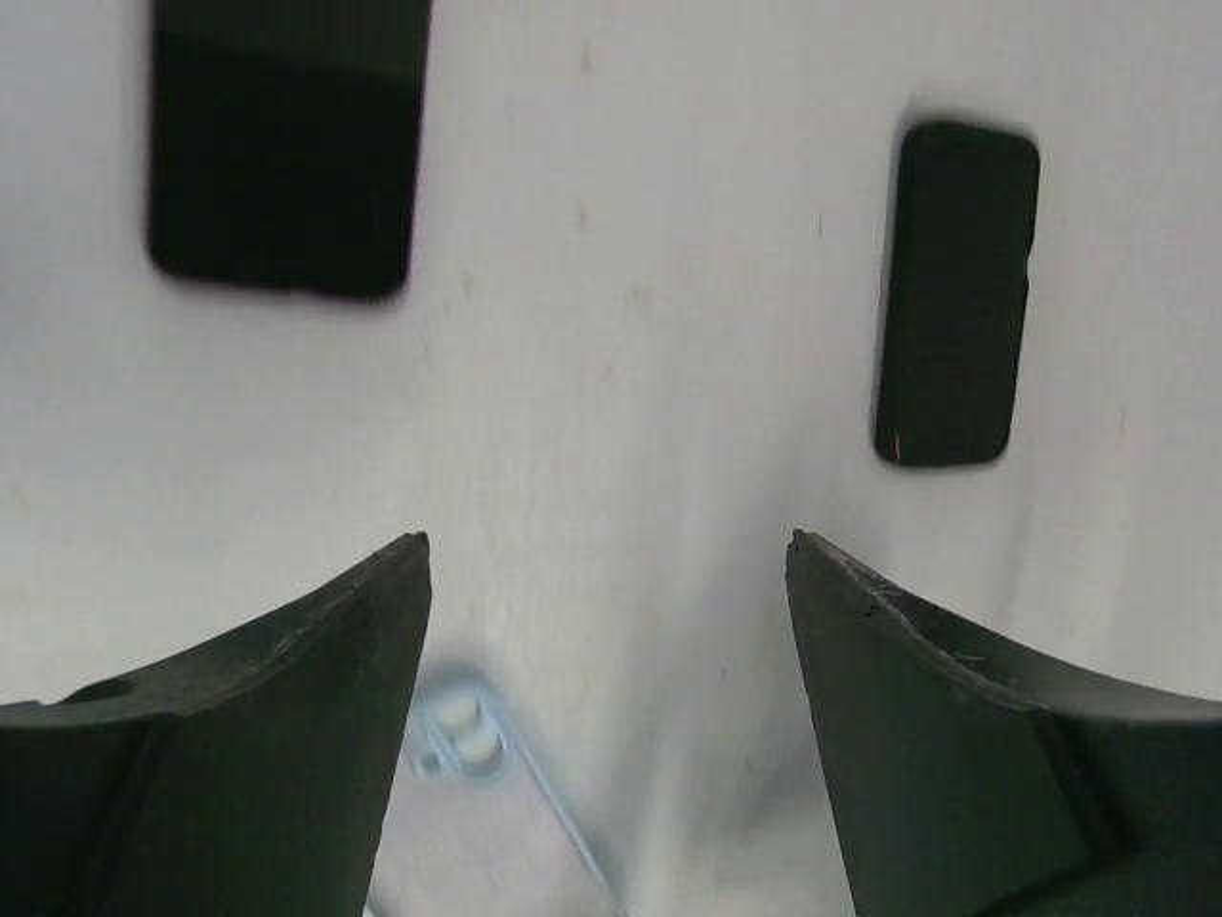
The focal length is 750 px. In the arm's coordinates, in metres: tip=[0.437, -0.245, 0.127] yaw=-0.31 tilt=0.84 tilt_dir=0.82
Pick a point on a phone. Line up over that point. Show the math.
Phone: pixel (287, 104)
Spot straight below the gripper: (463, 471)
Error right in the picture ≈ -0.048 m
Error up in the picture ≈ 0.108 m
Picture right, in the arm's axes = (cos(yaw), sin(yaw)) = (cos(-0.31), sin(-0.31)) = (0.952, -0.305)
Picture up, in the arm's axes = (-sin(yaw), cos(yaw)) = (0.305, 0.952)
Move = error right × picture right + error up × picture up = -0.048 × (0.952, -0.305) + 0.108 × (0.305, 0.952) = (-0.013, 0.117) m
New position = tip + move = (0.437, -0.245) + (-0.013, 0.117) = (0.424, -0.128) m
Distance to move = √((-0.013)² + 0.117²) = 0.118 m
Lined up before the move (within 0.02 m)? 0.118 ≥ 0.02, so no
